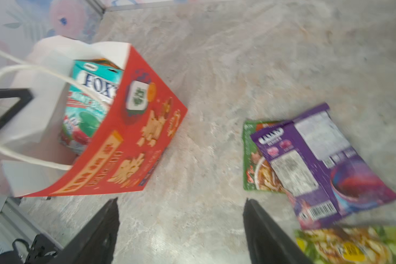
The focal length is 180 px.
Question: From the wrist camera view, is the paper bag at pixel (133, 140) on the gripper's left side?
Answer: yes

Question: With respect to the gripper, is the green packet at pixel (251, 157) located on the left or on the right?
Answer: right

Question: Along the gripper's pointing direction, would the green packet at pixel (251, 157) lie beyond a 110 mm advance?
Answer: yes

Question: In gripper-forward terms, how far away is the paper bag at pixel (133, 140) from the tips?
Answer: 14.8 cm

